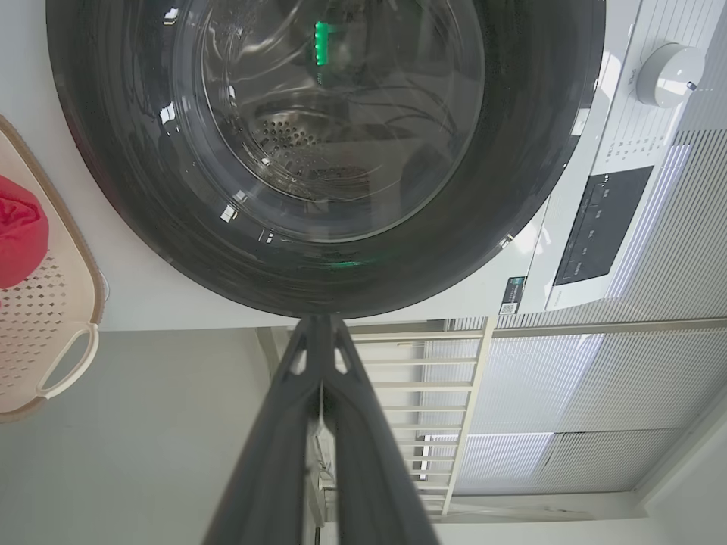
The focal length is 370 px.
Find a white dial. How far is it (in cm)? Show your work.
Pixel: (668, 72)
Opposite edges: (640, 69), (696, 81)
Size in the image = sqrt((696 - 640)^2 + (81 - 69)^2) = 57 px
Physical size: about 5.7 cm
Distance = focal length * physical size / size in the image = 370 * 5.7 / 57 = 37.0 cm
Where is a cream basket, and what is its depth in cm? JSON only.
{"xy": [70, 249], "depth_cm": 46.9}
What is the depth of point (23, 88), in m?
0.36
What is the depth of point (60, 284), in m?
0.49
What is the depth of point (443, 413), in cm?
222.1
